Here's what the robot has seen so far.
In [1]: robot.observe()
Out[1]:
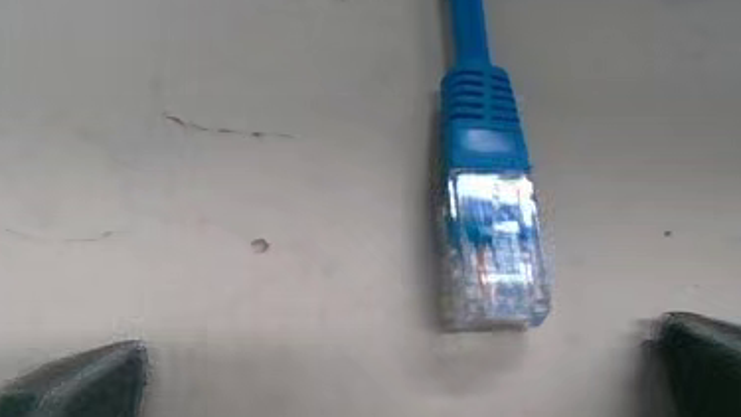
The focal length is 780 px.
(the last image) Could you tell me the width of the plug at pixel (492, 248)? 13 mm
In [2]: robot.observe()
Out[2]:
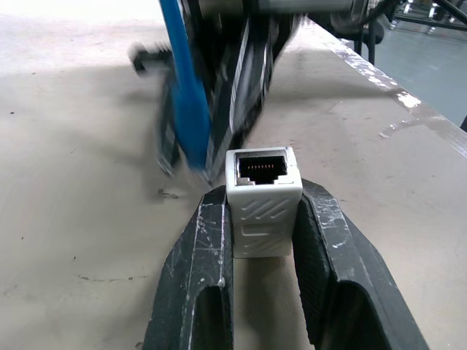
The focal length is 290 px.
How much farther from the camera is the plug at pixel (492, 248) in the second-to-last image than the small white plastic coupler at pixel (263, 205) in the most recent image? 25 mm
